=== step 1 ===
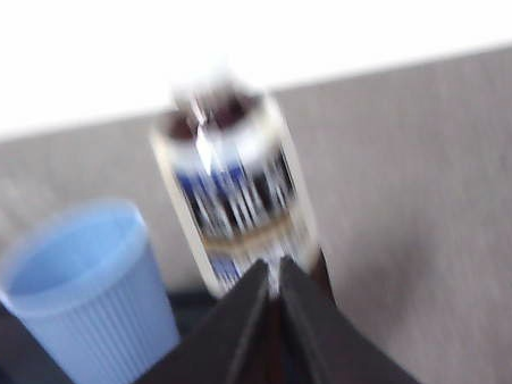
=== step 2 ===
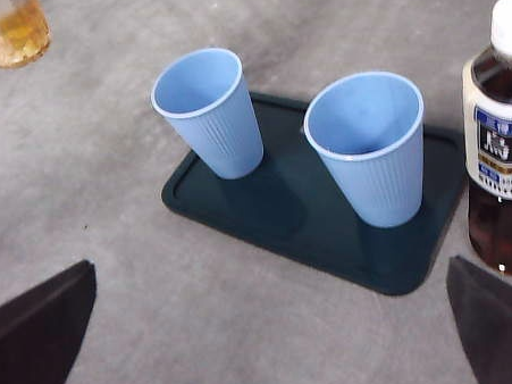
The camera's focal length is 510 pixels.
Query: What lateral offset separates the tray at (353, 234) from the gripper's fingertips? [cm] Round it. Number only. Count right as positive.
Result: 7
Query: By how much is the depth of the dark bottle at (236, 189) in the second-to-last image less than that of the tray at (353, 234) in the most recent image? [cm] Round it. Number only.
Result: 21
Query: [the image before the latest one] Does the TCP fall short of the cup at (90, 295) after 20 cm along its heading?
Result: no
